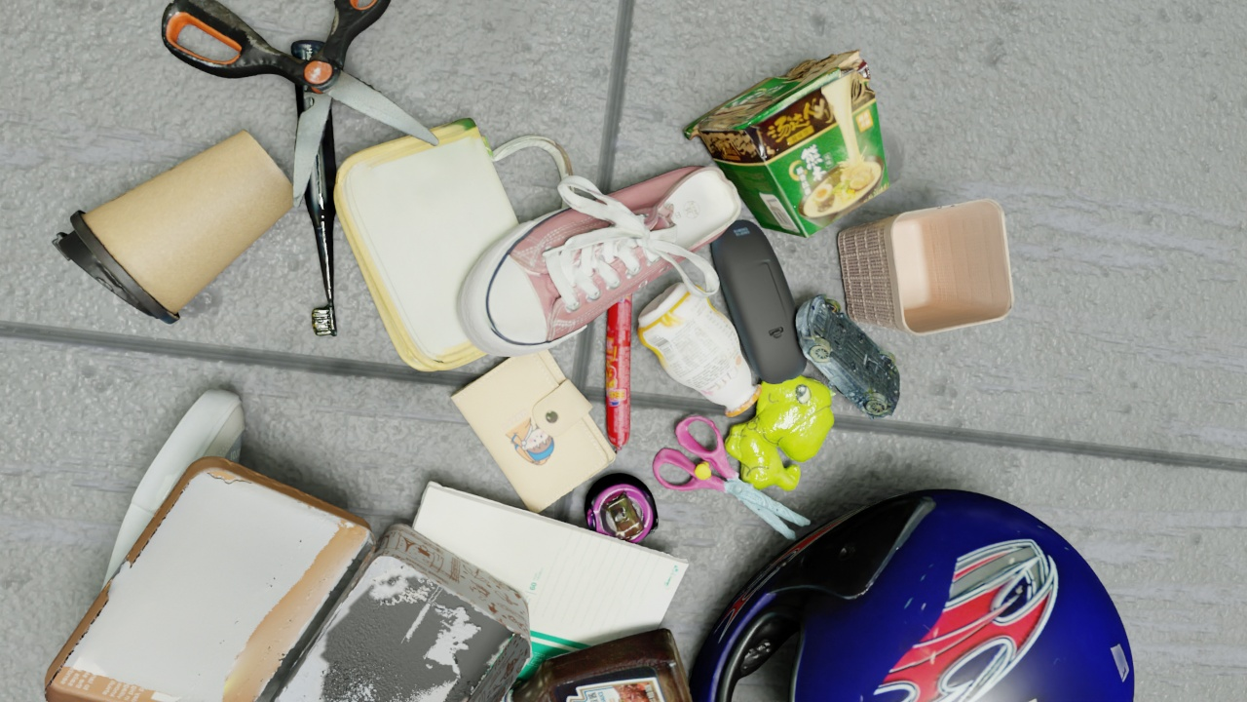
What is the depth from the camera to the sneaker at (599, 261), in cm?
63.9
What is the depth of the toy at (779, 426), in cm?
73.0
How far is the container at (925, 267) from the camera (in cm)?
69.7
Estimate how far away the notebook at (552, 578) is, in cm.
69.5
